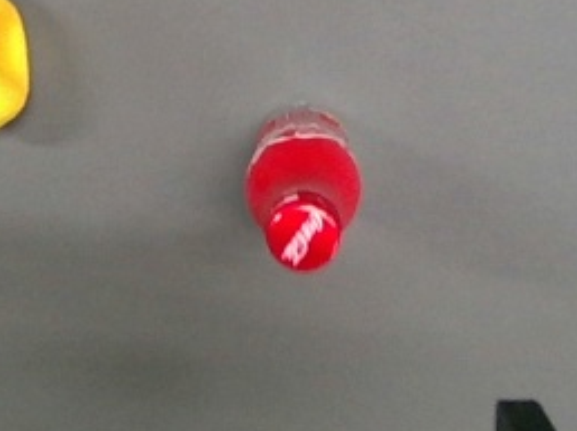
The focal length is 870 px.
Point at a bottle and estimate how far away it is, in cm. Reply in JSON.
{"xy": [303, 177], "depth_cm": 34.2}
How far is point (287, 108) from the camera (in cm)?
48.8
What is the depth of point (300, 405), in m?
0.514
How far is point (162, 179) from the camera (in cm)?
49.4
